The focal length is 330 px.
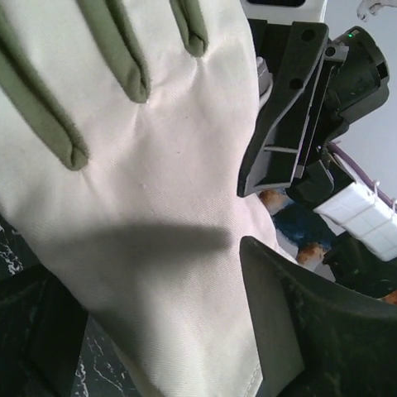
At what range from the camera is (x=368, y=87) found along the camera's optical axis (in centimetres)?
28.5

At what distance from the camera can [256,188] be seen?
0.181m

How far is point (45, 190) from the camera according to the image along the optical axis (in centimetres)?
9.5

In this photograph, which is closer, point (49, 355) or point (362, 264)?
point (49, 355)

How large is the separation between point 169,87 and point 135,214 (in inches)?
2.00

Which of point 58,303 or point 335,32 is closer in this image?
point 58,303

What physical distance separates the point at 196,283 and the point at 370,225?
0.345 meters

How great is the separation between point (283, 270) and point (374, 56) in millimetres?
246

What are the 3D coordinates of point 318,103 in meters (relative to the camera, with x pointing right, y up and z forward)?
(0.080, 0.063, 0.224)

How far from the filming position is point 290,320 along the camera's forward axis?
0.087m

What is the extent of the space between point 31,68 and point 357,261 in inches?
20.16

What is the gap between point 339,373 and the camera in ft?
0.215

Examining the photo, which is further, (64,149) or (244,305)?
(244,305)

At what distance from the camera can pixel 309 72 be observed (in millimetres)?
193

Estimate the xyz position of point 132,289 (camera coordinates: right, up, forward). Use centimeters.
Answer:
(-2.4, -3.3, 11.7)

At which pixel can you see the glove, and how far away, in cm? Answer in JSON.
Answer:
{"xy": [160, 165], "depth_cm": 12.6}

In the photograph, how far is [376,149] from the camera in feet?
2.660

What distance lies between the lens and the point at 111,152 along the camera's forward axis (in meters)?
0.112
